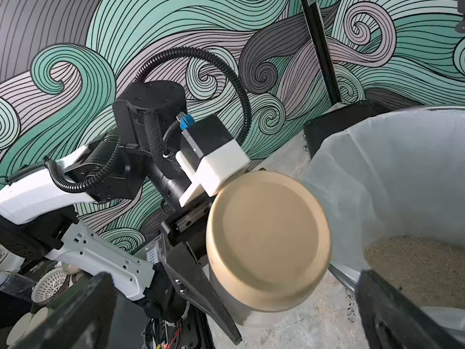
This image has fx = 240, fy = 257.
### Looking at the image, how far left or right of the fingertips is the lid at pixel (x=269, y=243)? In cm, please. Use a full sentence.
The off-center distance of the lid at pixel (x=269, y=243) from the gripper centerline is 2 cm right.

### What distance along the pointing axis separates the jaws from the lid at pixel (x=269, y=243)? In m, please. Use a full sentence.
The forward distance from the fingertips along the gripper's pointing direction to the lid at pixel (x=269, y=243) is 0.04 m.

